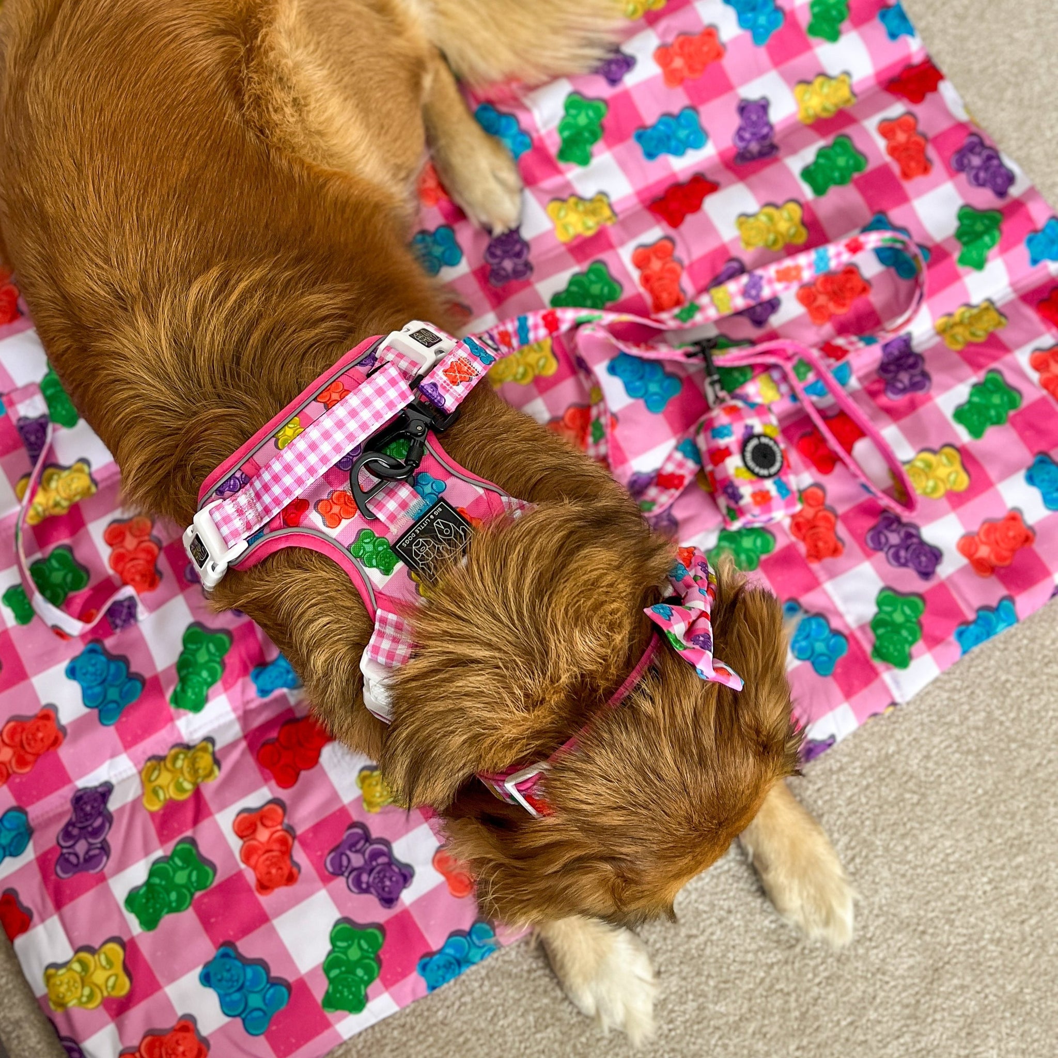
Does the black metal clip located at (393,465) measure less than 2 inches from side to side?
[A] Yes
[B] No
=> A
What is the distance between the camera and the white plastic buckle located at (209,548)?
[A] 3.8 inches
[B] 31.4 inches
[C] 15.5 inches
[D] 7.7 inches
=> B
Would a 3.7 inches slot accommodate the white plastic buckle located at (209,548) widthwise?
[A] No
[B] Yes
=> B
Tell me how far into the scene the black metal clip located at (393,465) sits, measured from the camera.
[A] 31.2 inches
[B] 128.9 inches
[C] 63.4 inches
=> A
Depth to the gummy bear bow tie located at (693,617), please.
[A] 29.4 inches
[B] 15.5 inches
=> A
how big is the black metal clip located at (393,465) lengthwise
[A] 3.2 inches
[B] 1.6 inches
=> A
